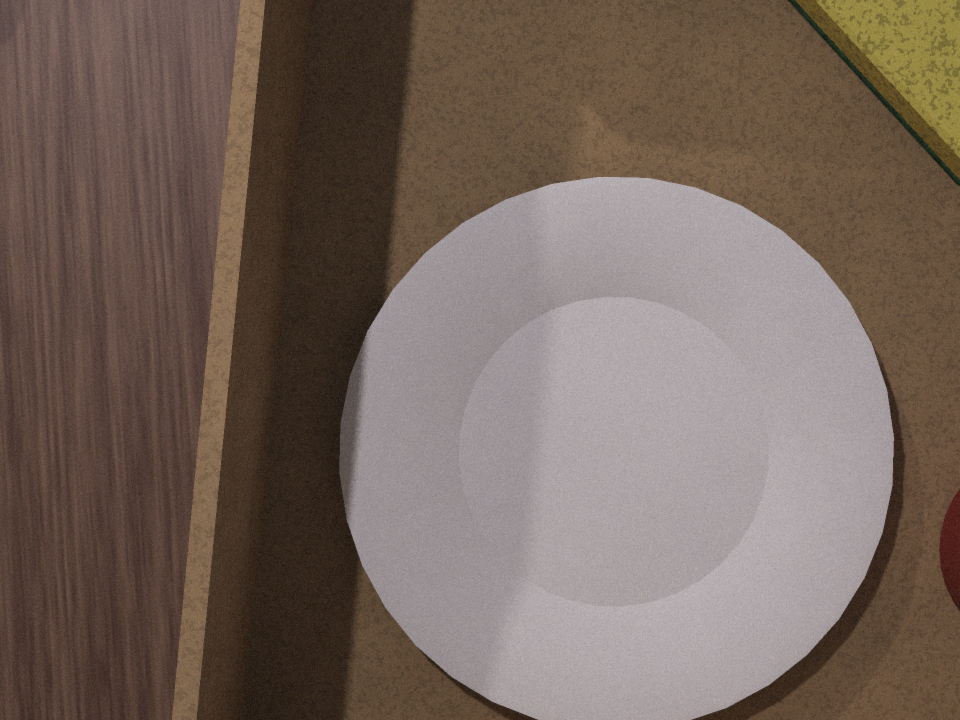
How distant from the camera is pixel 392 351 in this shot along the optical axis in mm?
592

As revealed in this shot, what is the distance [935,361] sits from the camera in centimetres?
60.6

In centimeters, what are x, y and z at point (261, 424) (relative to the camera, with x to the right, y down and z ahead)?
(-7.6, 2.2, 57.6)

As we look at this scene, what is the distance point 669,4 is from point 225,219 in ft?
0.667

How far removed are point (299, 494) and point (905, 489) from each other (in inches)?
8.70

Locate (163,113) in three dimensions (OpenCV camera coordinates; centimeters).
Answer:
(-11.5, -9.0, 60.7)

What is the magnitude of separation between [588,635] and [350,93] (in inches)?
8.43

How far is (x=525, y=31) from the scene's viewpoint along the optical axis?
0.603m

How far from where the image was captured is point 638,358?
1.975ft

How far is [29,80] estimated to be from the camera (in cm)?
60.6

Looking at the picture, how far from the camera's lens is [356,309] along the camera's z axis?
0.605m

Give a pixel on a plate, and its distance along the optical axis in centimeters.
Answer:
[616, 452], 60.3 centimeters

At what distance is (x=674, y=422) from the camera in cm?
60.2

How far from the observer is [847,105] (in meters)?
0.604

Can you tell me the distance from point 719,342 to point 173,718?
23.7cm
